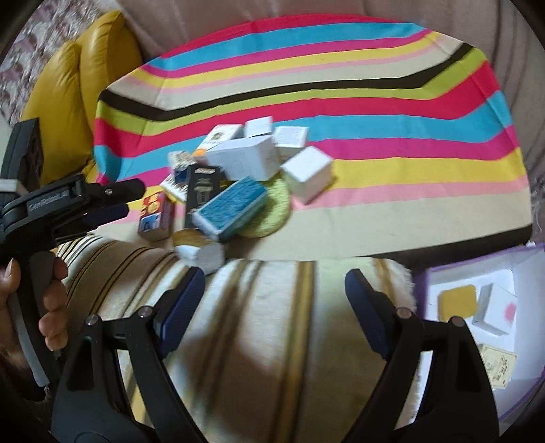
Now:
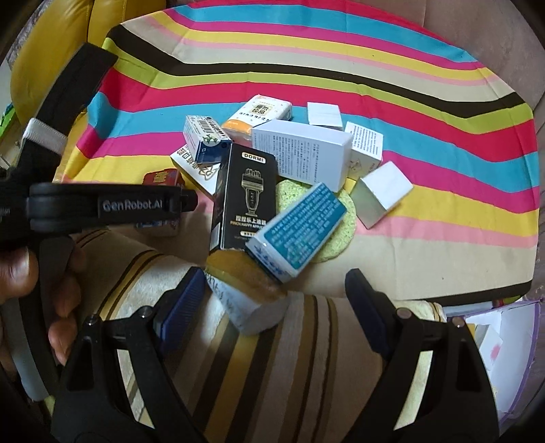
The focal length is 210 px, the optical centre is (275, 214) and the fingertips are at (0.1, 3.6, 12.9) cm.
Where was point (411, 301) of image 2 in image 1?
[351, 258]
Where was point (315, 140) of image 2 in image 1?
[240, 148]
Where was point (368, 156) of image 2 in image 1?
[291, 147]
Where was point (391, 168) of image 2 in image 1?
[310, 151]
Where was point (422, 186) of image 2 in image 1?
[361, 160]
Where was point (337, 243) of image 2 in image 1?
[272, 218]
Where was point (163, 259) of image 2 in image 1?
[149, 251]
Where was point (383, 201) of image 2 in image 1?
[299, 178]
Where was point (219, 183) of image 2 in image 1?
[186, 193]
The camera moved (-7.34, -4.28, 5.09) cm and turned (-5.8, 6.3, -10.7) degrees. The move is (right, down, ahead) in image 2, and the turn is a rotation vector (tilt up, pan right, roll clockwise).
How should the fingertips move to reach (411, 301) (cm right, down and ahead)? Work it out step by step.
Match in image 1: (351, 258)
Lens distortion: too large to triangulate
Estimated depth ≈ 14.1 cm
Right of the camera ≈ 11.7 cm
Down from the camera ≈ 7.5 cm
From the fingertips = (right, down, depth) − fingertips = (11.7, 7.5, 14.1) − (0.1, 3.6, 12.9) = (11.6, 3.9, 1.2) cm
Between the fingers? no
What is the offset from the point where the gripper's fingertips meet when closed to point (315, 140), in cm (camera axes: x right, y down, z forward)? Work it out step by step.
Match in image 1: (240, 148)
Lens distortion: small
Corrected for the turn = (240, 148) rotated by (5.8, -6.3, 10.7) degrees = (230, 114)
Shift in x = 230 − 315 = -85 px
Pixels from centre = 230 − 275 = -45 px
Depth = (focal length × move right − pixels from centre × move ahead) ÷ shift = (210 × (-7.34) − (-45) × 5.09) ÷ (-85) = (-1541.4 − (-229.05)) ÷ (-85) = -1312.35 ÷ (-85) = 15.4 cm
Right of the camera ≈ 3.1 cm
Down from the camera ≈ -5.7 cm
From the fingertips = (right, down, depth) − fingertips = (3.1, -5.7, 15.4) − (0.1, 3.6, 12.9) = (3.0, -9.3, 2.5) cm
Between the fingers? no
